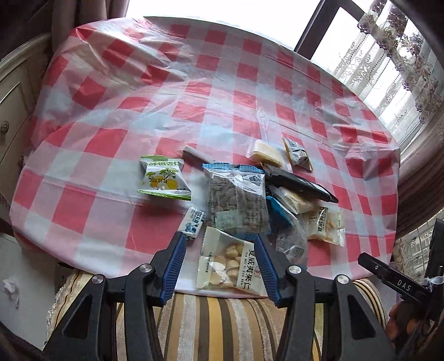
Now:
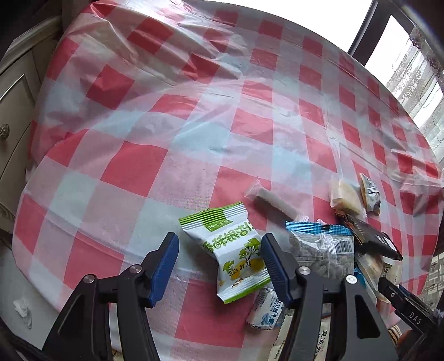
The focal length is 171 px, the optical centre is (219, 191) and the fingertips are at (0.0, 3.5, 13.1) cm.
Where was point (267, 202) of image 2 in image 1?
[191, 154]
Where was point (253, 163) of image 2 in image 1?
[185, 134]
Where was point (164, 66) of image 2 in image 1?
[127, 75]
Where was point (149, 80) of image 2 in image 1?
[117, 87]
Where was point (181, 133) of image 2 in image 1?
[137, 120]
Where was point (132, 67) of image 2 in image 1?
[105, 78]
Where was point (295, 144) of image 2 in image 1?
[222, 121]
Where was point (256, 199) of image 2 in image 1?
[183, 153]
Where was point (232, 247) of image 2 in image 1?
[157, 167]
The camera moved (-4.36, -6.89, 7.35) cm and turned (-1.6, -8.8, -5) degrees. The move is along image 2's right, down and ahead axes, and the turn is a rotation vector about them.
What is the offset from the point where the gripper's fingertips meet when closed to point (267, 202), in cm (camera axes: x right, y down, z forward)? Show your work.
In image 1: (191, 154)
Lens distortion: small
Without the rotation = (191, 154) rotated by (1.6, 8.8, 5) degrees = (221, 148)
Parallax in y = 148 - 202 = -54 px
Pixels from centre = 148 - 191 = -43 px
Depth = (focal length * move down - pixels from centre * move ahead) / parallax = (171 * (-6.89) - (-43) * 7.35) / (-54) = (-1178.19 - (-316.05)) / (-54) = -862.14 / (-54) = 16.0 cm
Right of the camera = (x - centre x) * depth / focal length = (267 - 219) * 16.0 / 171 = 4.5 cm
Down from the camera = (y - centre y) * depth / focal length = (202 - 191) * 16.0 / 171 = 1.0 cm
Offset = (right, down, depth) - fingertips = (4.5, 1.0, 16.0) - (0.0, 3.5, 13.1) = (4.5, -2.5, 2.9) cm
Between the fingers? no
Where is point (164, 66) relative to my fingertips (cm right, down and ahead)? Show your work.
In image 1: (127, 75)
Lens distortion: too large to triangulate
Depth by eye ~ 21.1 cm
Right of the camera ~ -8.9 cm
Down from the camera ~ -20.3 cm
Offset = (right, down, depth) - fingertips = (-8.9, -20.3, 21.1) - (0.0, 3.5, 13.1) = (-8.9, -23.8, 8.0) cm
Between the fingers? no
